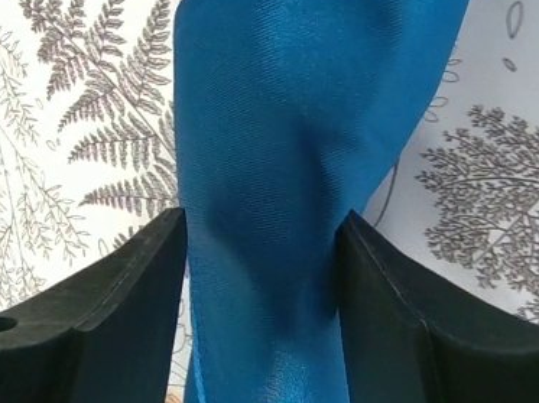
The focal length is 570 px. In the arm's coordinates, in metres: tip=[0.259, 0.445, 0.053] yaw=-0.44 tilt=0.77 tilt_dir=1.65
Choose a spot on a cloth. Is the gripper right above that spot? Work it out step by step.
Cloth: pixel (328, 70)
Going straight down, the gripper lands at: (258, 220)
Offset right in the image: about 0.023 m
Offset up in the image: about 0.041 m
Image right, in the arm's axes = (cos(yaw), sin(yaw)) = (cos(-0.44), sin(-0.44)) = (0.905, -0.426)
Image up, in the arm's axes = (-sin(yaw), cos(yaw)) = (0.426, 0.905)
Move = offset right * image right + offset up * image up = 0.023 * (0.905, -0.426) + 0.041 * (0.426, 0.905) = (0.038, 0.027) m
Goal = tip + move = (0.259, 0.445) + (0.038, 0.027) = (0.297, 0.472) m
Distance to move = sqrt(0.038^2 + 0.027^2) = 0.047 m
Lined up (within 0.02 m)? 0.047 >= 0.02, so no
